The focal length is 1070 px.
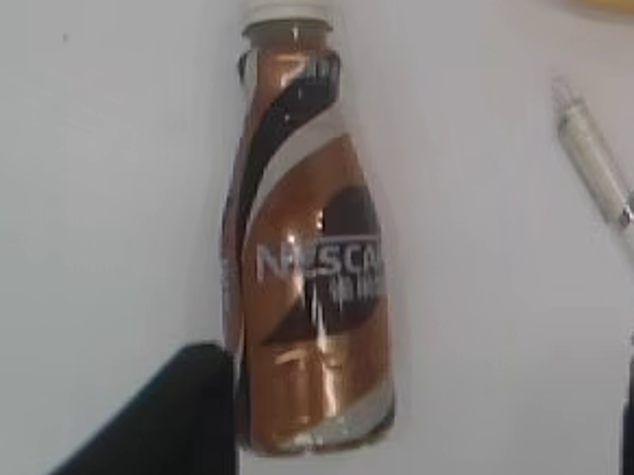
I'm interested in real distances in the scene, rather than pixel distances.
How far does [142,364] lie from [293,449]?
82 millimetres

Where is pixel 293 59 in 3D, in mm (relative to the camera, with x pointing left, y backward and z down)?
(9, -373, -62)

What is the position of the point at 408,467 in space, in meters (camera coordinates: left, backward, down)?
(-0.035, -0.416, 0.087)

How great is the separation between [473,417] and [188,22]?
0.188 metres

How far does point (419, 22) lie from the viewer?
0.418m

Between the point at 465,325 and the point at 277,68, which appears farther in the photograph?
the point at 465,325

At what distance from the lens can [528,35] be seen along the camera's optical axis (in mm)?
417

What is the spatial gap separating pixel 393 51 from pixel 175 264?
0.118 metres

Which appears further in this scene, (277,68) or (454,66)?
(454,66)

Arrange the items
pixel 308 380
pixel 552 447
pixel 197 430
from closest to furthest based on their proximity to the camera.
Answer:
1. pixel 197 430
2. pixel 308 380
3. pixel 552 447

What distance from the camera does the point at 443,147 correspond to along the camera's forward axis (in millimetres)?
417

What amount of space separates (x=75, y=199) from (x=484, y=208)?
0.514 feet

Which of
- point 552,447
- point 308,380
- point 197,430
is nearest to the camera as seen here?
point 197,430

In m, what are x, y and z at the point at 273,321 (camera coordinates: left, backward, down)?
(0.014, -0.362, 0.027)

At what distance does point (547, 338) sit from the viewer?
416 mm

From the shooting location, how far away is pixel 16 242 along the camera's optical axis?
0.417 meters

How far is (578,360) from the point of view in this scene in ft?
1.365

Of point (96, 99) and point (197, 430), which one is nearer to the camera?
point (197, 430)

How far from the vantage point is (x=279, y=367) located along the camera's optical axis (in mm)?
361

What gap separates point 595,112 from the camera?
417 millimetres

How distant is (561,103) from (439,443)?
0.459 ft

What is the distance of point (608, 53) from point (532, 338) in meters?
0.117

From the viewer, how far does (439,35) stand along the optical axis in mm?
418
